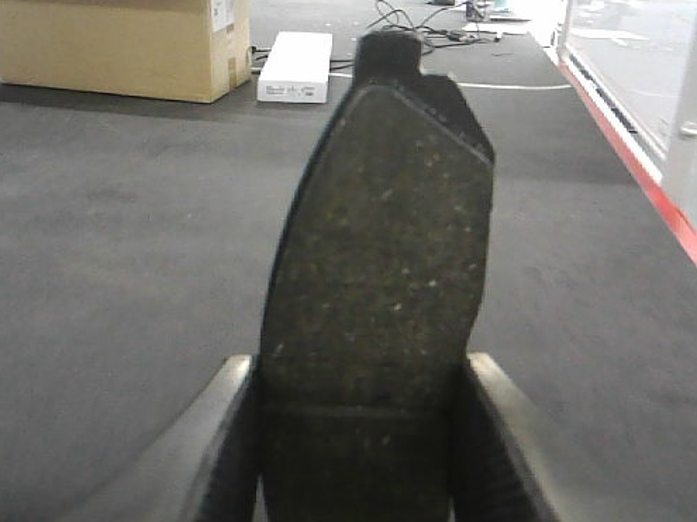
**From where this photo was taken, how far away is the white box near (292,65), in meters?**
About 1.510 meters

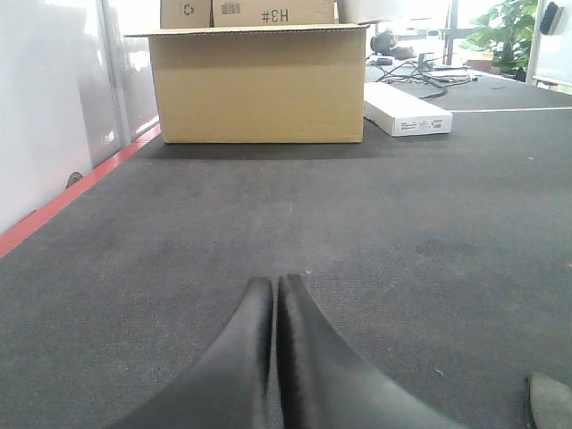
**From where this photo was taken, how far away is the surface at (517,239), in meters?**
About 0.534 meters

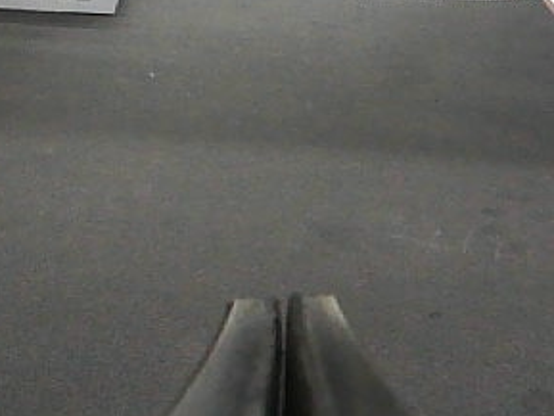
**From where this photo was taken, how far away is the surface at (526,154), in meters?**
About 0.752 meters

